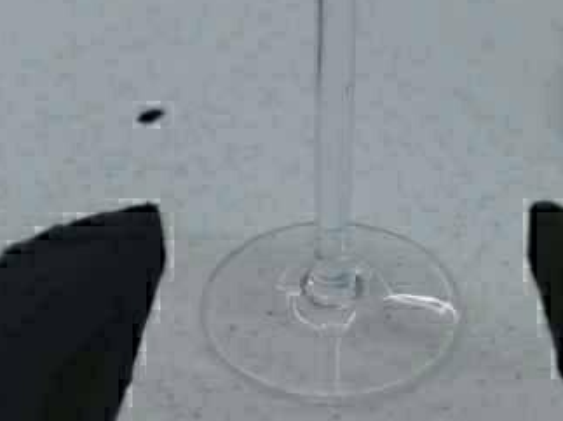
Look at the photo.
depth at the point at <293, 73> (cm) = 40
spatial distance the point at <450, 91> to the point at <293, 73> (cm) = 5
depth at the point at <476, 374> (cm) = 27
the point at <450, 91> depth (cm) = 38
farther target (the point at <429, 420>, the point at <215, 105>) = point at <215, 105>
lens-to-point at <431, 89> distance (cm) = 38
